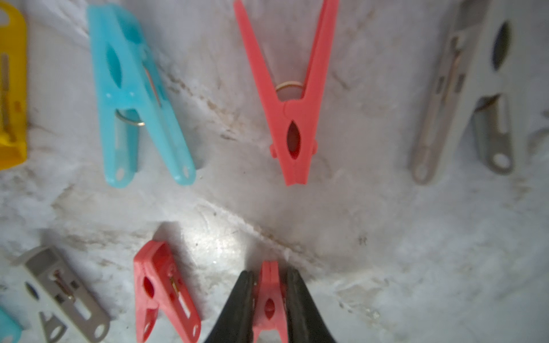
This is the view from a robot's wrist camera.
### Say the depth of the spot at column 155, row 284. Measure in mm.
85 mm.

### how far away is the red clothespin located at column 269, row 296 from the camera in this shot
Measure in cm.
8.4 cm.

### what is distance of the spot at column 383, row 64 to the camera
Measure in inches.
2.6 in.

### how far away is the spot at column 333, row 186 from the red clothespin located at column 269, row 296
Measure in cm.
5.3 cm.

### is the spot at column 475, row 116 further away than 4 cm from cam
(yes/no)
Yes.

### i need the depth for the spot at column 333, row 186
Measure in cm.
8.1 cm.

